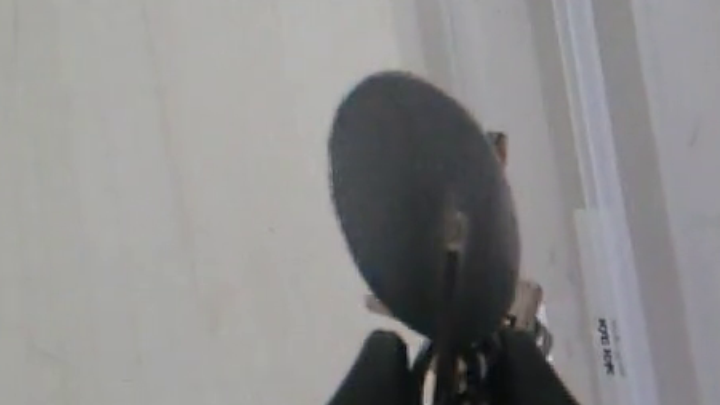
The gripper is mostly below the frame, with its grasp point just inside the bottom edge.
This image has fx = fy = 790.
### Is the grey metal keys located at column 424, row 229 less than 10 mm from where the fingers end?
No

